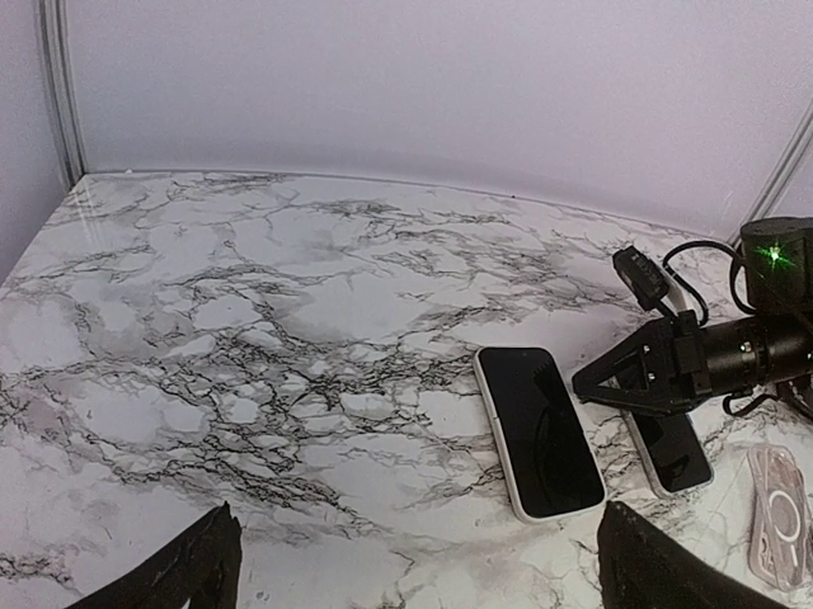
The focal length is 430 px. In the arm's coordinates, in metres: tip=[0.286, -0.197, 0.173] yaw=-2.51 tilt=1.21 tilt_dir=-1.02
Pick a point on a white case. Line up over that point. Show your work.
White case: at (521, 513)
Spot straight below the gripper: (358, 601)
Error right in the picture ≈ 0.104 m
Error up in the picture ≈ 0.059 m
Picture right, in the arm's axes = (cos(yaw), sin(yaw)) = (cos(-2.51), sin(-2.51)) = (-0.807, -0.590)
Picture up, in the arm's axes = (-sin(yaw), cos(yaw)) = (0.590, -0.807)
Move = error right * picture right + error up * picture up = 0.104 * (-0.807, -0.590) + 0.059 * (0.590, -0.807) = (-0.049, -0.109) m
Goal = tip + move = (0.286, -0.197) + (-0.049, -0.109) = (0.237, -0.306) m
Length of the move = sqrt((-0.049)^2 + (-0.109)^2) = 0.120 m
Lined up already (within 0.02 m)? 0.120 >= 0.02, so no
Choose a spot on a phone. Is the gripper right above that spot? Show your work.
Phone: at (554, 478)
Spot straight below the gripper: (358, 601)
Error right in the picture ≈ 0.132 m
Error up in the picture ≈ 0.083 m
Picture right, in the arm's axes = (cos(yaw), sin(yaw)) = (cos(-2.51), sin(-2.51)) = (-0.807, -0.590)
Picture up, in the arm's axes = (-sin(yaw), cos(yaw)) = (0.590, -0.807)
Move = error right * picture right + error up * picture up = 0.132 * (-0.807, -0.590) + 0.083 * (0.590, -0.807) = (-0.058, -0.145) m
Goal = tip + move = (0.286, -0.197) + (-0.058, -0.145) = (0.228, -0.342) m
Length of the move = sqrt((-0.058)^2 + (-0.145)^2) = 0.156 m
Lined up (within 0.02 m)? 0.156 >= 0.02, so no
